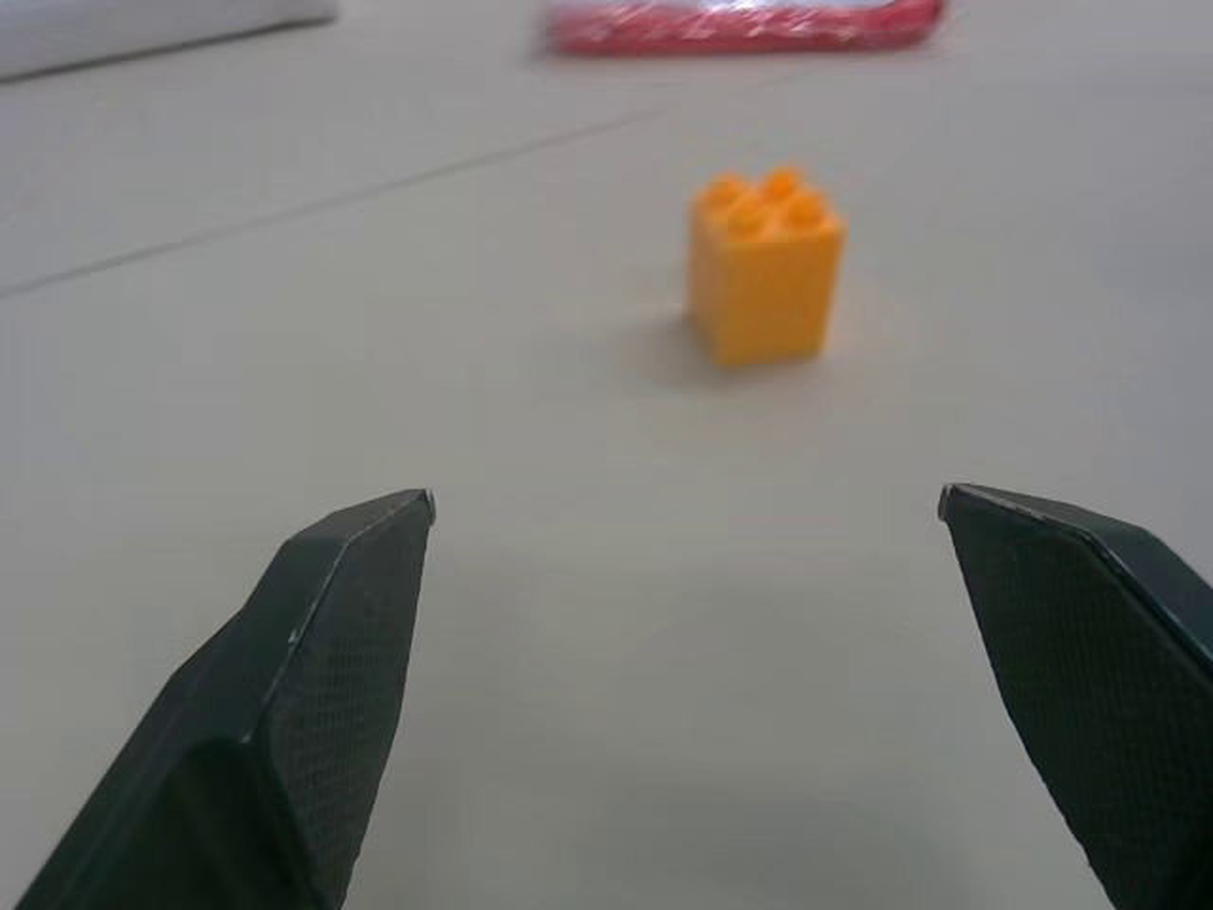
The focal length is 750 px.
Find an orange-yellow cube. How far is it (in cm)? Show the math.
Position in the image: (762, 264)
Endpoints: (767, 175), (767, 363)
Size in the image = 363 - 175 = 188 px
True size ≈ 4.6 cm
Distance = focal length · true size / size in the image = 750 · 4.6 / 188 = 18.4 cm
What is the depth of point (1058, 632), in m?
0.075
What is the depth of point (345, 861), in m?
0.067
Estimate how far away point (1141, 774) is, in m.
0.064
